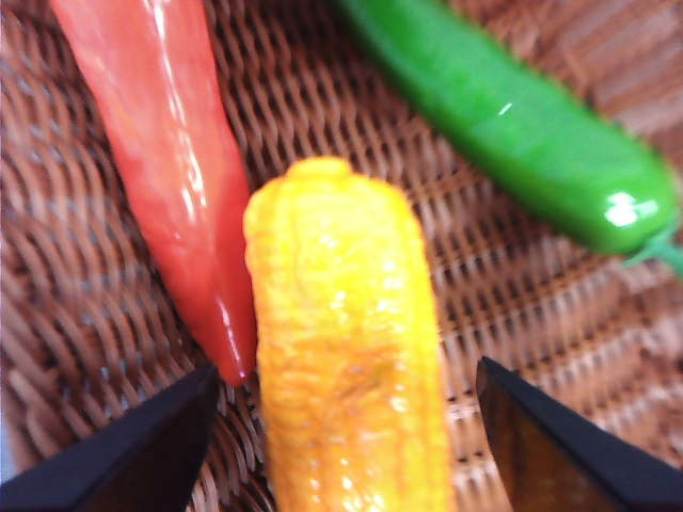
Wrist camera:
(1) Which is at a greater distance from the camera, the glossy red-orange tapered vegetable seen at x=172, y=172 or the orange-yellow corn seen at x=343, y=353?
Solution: the glossy red-orange tapered vegetable
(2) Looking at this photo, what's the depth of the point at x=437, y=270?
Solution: 16.4 cm
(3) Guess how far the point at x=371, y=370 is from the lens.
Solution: 11.2 cm
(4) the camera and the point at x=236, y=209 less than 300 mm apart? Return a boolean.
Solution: true
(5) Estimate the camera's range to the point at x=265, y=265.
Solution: 11.7 cm
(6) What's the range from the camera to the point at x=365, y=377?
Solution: 11.2 cm
